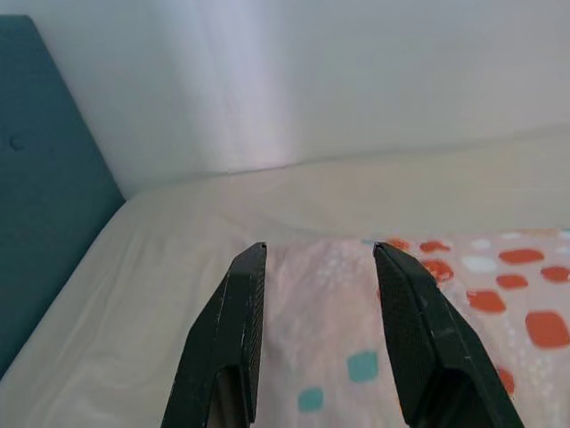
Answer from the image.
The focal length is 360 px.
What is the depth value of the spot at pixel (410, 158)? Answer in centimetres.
85.1 centimetres
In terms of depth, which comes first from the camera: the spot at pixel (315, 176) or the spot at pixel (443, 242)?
The spot at pixel (443, 242)
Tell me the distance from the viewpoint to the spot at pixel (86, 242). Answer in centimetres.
80.6 centimetres
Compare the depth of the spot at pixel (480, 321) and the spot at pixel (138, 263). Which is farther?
The spot at pixel (138, 263)
